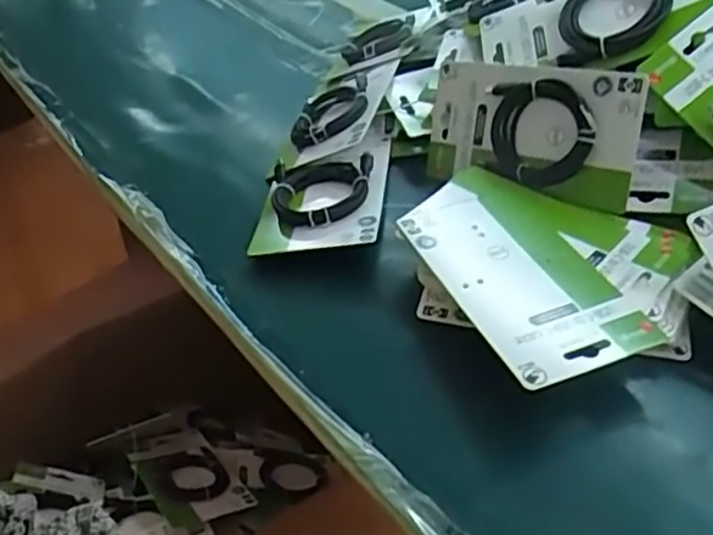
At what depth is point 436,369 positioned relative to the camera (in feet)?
1.68

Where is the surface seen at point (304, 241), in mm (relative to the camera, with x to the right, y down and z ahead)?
(-40, -20, 575)

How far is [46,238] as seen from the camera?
1562mm

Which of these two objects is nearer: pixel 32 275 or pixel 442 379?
pixel 442 379

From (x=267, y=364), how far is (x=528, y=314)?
0.17 metres

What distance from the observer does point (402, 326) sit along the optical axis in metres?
0.53

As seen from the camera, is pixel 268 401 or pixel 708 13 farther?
pixel 268 401

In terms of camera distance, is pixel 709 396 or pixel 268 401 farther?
pixel 268 401

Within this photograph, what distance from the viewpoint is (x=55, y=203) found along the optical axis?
149.9 centimetres

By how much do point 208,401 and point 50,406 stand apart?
20.2 centimetres

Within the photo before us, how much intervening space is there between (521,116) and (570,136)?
46 mm

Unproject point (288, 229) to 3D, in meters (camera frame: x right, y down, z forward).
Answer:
(-0.053, -0.030, 0.588)

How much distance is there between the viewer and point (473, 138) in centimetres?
63.6

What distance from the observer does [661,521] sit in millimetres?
386

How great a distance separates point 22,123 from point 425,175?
936 mm

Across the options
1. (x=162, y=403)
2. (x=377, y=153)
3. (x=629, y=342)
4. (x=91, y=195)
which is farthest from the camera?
(x=91, y=195)

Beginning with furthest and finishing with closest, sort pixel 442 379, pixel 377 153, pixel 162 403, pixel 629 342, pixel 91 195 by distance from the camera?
1. pixel 91 195
2. pixel 162 403
3. pixel 377 153
4. pixel 442 379
5. pixel 629 342

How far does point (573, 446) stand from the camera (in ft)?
1.54

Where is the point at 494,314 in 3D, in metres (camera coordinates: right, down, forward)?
(0.089, 0.030, 0.479)

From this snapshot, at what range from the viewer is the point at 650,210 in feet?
1.83

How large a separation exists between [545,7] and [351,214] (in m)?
0.24

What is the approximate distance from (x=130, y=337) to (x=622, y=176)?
2.071 feet

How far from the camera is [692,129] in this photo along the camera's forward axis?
21.73 inches
